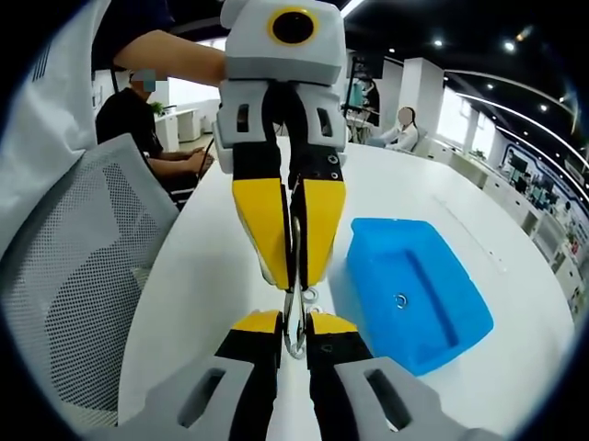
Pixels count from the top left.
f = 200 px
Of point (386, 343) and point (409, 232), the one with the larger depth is point (409, 232).
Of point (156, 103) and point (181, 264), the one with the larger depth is point (156, 103).
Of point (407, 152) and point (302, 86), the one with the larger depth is point (407, 152).
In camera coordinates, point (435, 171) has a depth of 672 millimetres.
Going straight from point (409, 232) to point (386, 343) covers 153 millimetres.
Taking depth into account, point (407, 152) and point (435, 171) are 1491 millimetres apart.
